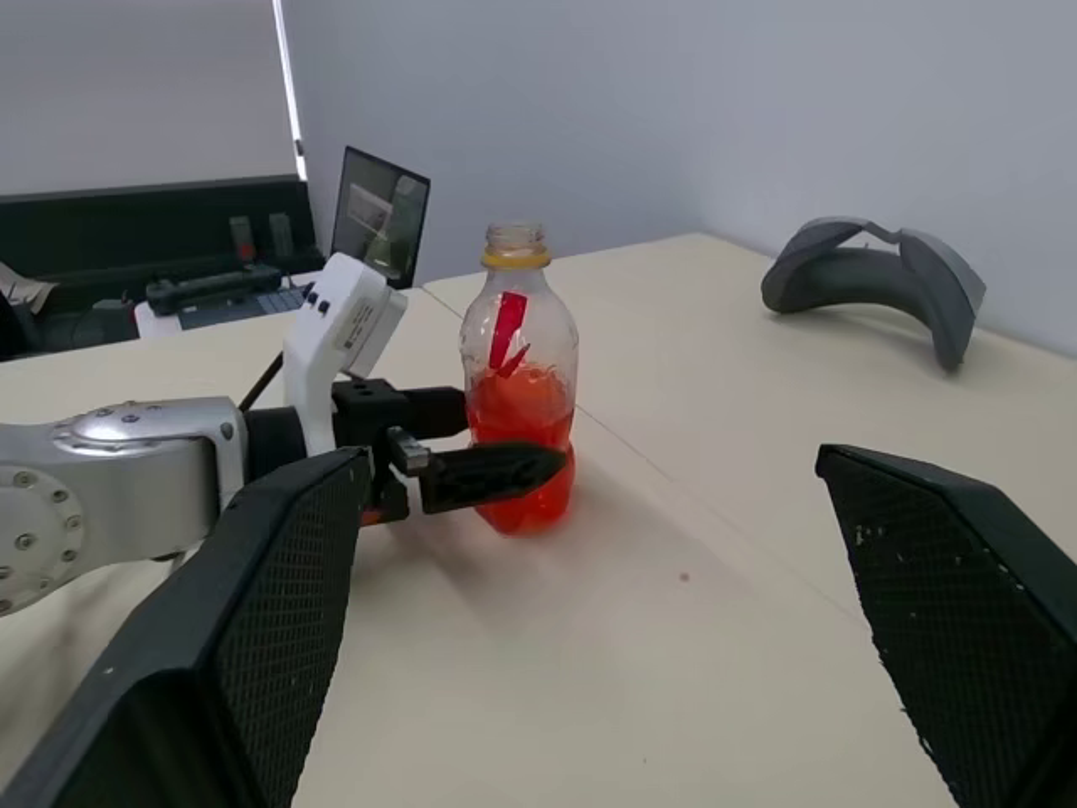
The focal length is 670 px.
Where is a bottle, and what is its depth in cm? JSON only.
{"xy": [517, 332], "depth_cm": 29.1}
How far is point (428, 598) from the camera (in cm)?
30.8
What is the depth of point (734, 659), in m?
0.279
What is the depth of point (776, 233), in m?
0.754
